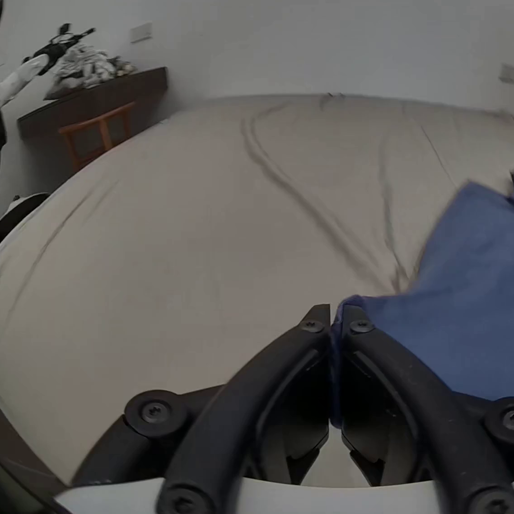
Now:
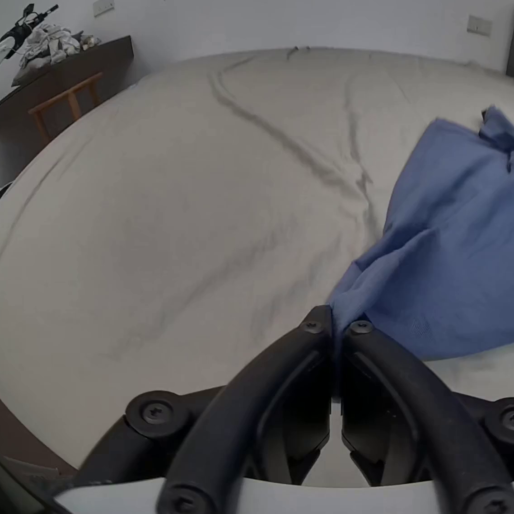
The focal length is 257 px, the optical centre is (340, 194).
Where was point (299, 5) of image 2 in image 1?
[333, 50]
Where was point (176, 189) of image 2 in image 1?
[204, 266]
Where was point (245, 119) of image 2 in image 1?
[276, 184]
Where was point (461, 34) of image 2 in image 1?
[493, 82]
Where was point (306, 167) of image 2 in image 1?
[338, 255]
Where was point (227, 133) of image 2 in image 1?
[257, 202]
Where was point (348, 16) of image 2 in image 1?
[381, 63]
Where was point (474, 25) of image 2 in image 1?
[506, 73]
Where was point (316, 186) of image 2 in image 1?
[347, 280]
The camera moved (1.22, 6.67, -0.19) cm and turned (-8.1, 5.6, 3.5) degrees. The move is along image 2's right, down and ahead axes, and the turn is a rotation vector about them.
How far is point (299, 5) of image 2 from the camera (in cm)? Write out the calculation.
Same point in image 1: (333, 50)
Lens distortion: too large to triangulate
Depth ≈ 103.9 cm
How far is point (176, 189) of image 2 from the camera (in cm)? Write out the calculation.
Same point in image 1: (204, 266)
Lens distortion: too large to triangulate
Depth ≈ 27.9 cm
